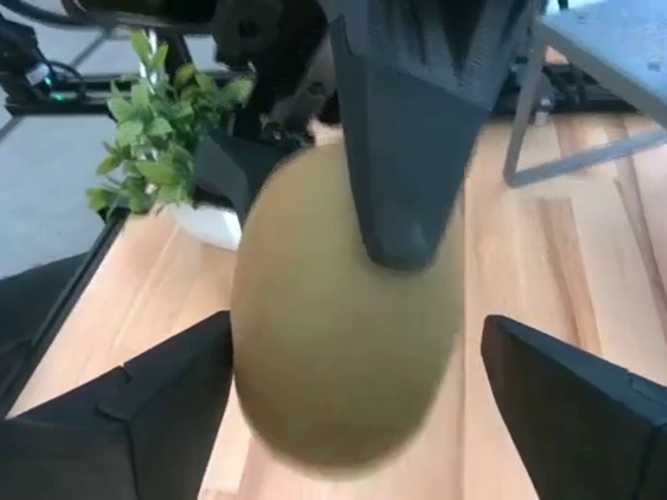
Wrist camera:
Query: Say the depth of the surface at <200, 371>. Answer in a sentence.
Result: In camera coordinates, the surface at <200, 371> has a depth of 3.2 inches.
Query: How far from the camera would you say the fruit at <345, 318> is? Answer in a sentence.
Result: The distance from the camera to the fruit at <345, 318> comes out to 3.2 inches.
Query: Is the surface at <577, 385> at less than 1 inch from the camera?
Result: no
